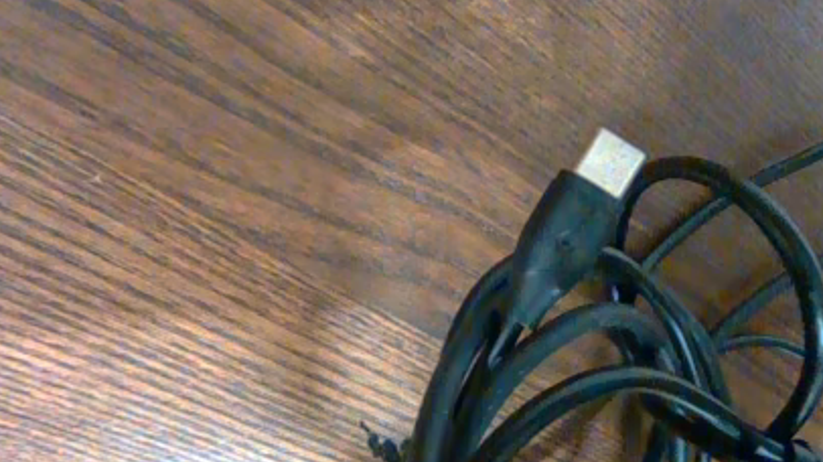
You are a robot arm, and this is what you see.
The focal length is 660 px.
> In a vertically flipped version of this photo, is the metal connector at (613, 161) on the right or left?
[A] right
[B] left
[A]
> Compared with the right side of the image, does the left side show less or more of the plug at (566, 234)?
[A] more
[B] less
[B]
